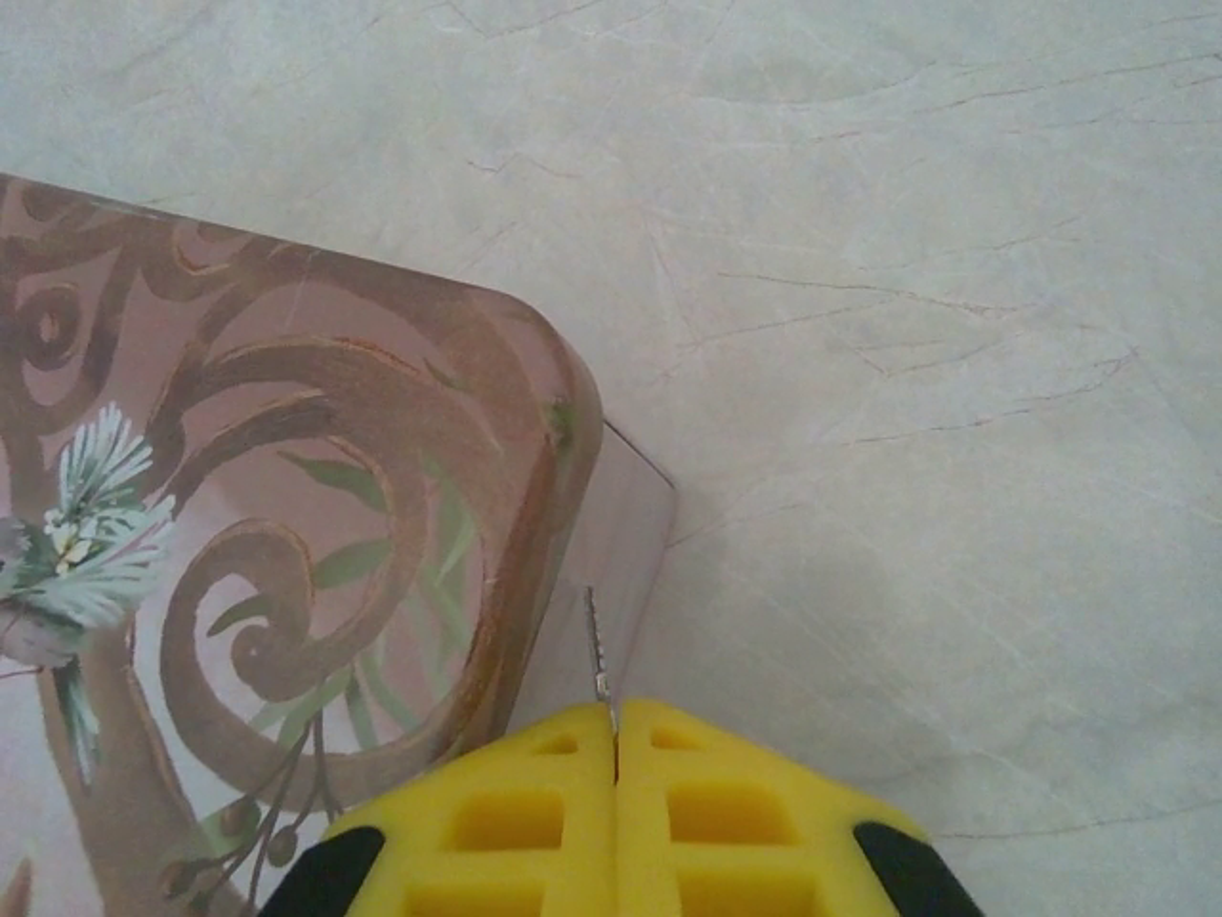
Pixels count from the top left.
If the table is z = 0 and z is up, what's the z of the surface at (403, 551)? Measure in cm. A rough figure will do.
8 centimetres

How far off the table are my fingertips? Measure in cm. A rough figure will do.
6 centimetres

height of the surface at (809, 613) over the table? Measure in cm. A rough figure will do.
0 centimetres

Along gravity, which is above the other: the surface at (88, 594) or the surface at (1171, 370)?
the surface at (88, 594)

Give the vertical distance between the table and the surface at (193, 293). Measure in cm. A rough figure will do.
8 centimetres

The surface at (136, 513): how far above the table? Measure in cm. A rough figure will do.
9 centimetres

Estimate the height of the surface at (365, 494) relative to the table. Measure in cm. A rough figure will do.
9 centimetres

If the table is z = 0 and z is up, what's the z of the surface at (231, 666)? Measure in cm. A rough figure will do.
9 centimetres

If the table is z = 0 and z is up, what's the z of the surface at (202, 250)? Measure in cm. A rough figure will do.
8 centimetres

